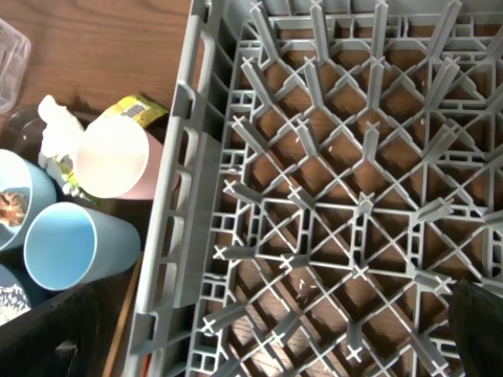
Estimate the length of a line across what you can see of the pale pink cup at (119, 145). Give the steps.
True span ≈ 7.5 cm
Edge pixels: (111, 197), (125, 116)
Span in pixels = √((125 − 111)² + (197 − 116)²) = 82 px
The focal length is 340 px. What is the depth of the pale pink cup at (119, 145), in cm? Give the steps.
Depth = focal length × true span ÷ span in pixels = 340 × 7.5 ÷ 82 = 31.1 cm
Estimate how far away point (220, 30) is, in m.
0.346
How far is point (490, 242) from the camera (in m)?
0.287
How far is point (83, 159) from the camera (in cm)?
31.1
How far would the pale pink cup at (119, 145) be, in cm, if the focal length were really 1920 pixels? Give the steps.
Depth = focal length × true span ÷ span in pixels = 1920 × 7.5 ÷ 82 = 175.6 cm
